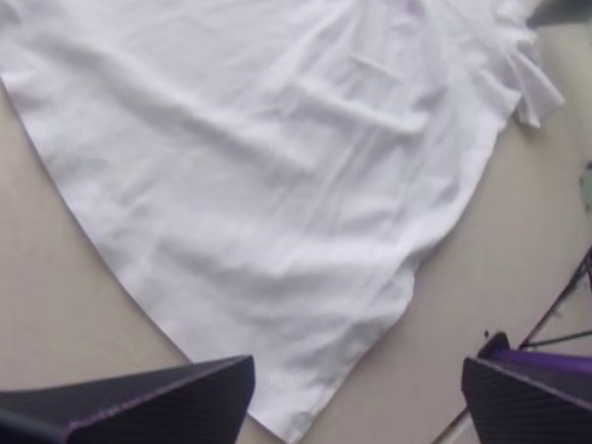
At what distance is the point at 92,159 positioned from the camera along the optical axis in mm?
218

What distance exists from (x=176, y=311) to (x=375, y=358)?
149mm

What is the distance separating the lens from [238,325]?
0.809ft

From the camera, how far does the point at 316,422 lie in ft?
0.857

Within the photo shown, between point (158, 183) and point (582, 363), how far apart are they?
343 mm

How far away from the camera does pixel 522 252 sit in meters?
0.393

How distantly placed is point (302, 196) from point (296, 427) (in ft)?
0.505

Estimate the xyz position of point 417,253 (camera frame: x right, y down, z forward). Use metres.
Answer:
(0.095, 0.024, 0.314)

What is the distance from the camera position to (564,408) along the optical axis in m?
0.054

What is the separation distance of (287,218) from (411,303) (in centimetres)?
12.3

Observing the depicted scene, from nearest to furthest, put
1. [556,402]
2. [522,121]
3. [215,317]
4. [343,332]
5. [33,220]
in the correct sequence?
[556,402] → [33,220] → [215,317] → [343,332] → [522,121]

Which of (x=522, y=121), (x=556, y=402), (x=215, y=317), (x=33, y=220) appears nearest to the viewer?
(x=556, y=402)

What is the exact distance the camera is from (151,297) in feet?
0.739

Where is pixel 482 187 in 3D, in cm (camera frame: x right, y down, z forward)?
(17.8, -3.6, 37.2)

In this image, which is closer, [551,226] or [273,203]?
[273,203]

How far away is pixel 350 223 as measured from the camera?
0.963 ft

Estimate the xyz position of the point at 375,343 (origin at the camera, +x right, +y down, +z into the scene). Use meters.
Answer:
(0.057, 0.089, 0.292)

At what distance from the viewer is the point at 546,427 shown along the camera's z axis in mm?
58

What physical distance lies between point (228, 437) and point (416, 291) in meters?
0.252

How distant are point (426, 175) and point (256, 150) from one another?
0.151m

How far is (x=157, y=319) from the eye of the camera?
0.225m

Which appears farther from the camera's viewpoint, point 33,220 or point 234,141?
point 234,141
